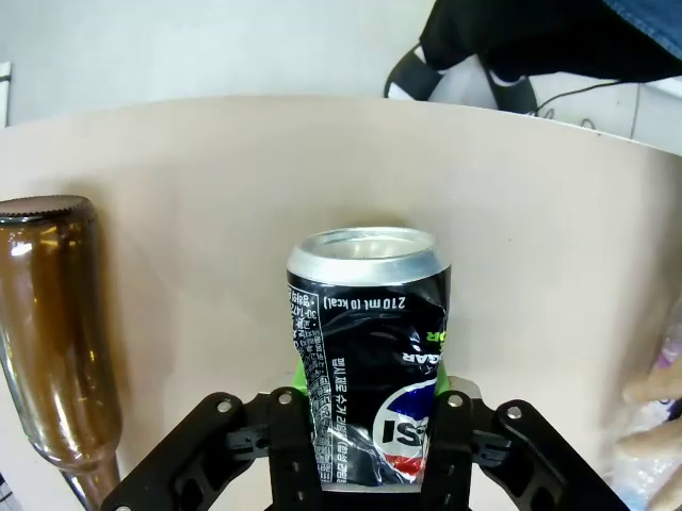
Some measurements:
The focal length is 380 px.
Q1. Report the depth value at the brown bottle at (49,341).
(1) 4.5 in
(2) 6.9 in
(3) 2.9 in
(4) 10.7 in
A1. 1

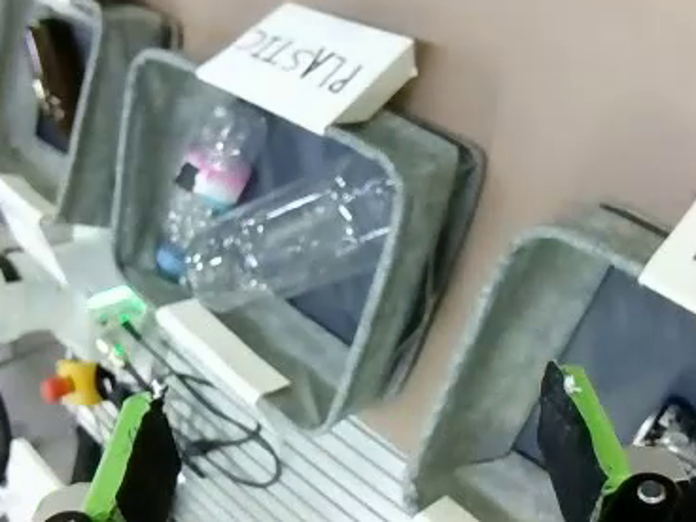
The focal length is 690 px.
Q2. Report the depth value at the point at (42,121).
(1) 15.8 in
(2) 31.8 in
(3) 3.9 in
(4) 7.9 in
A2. 2

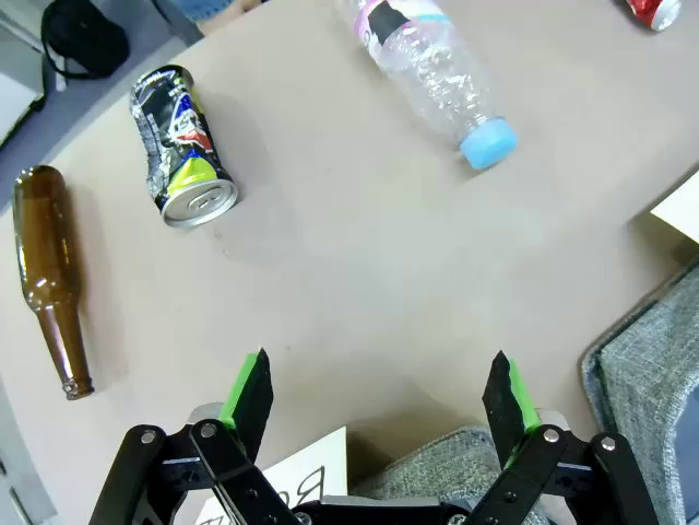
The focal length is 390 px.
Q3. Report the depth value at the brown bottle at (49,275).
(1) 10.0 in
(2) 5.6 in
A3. 1

